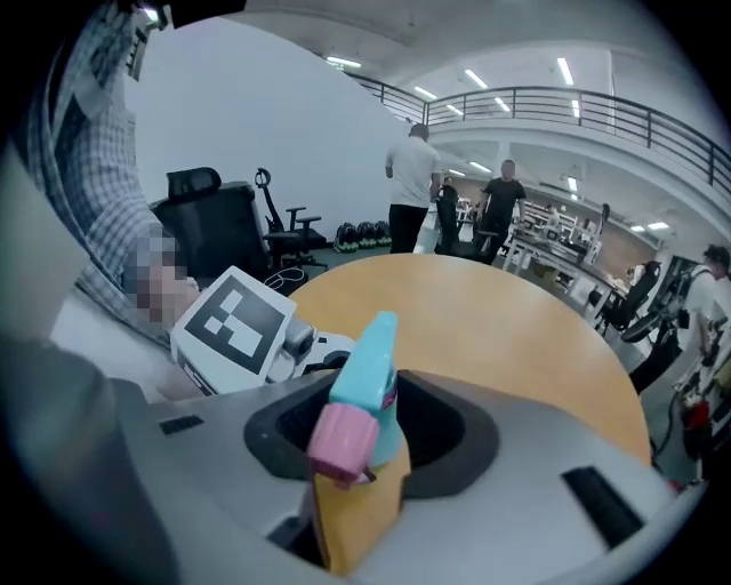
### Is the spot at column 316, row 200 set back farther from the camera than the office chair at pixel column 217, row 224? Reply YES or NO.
YES.

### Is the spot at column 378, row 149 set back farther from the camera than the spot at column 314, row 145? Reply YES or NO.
YES.

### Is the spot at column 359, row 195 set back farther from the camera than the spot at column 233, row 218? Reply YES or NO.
YES.

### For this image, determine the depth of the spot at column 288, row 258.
1.86 m.

